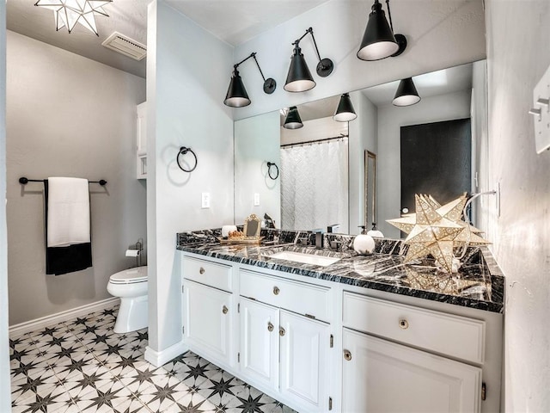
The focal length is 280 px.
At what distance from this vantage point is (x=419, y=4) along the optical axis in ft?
5.31

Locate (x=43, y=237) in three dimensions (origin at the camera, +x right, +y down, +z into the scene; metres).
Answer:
(-2.14, 0.29, 2.60)

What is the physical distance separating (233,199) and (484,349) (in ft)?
6.77

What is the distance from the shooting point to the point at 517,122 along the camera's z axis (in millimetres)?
673

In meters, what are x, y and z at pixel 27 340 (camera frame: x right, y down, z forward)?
(-2.09, 1.13, 2.38)

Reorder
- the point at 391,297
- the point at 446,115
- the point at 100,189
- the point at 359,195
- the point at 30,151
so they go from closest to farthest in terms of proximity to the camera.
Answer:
the point at 391,297, the point at 446,115, the point at 359,195, the point at 30,151, the point at 100,189

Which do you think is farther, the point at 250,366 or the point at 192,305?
the point at 192,305

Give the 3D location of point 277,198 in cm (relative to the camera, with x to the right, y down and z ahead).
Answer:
(2, -7, 236)

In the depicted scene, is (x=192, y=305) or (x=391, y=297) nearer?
(x=391, y=297)

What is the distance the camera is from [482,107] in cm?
133

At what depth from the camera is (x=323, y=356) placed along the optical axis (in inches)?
53.5

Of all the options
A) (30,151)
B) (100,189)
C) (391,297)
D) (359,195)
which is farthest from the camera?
(100,189)

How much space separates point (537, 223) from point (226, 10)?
7.64ft

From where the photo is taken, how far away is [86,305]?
9.51 feet

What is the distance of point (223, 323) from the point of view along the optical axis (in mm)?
1813

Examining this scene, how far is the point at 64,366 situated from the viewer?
6.62 feet

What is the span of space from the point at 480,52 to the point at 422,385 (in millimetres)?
1601

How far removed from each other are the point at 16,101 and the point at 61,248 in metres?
1.33

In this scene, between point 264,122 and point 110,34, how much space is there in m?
1.51

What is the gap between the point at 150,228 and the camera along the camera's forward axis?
2.06m

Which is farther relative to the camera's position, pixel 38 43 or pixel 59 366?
pixel 38 43

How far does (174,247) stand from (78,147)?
1.65m

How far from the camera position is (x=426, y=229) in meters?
1.18
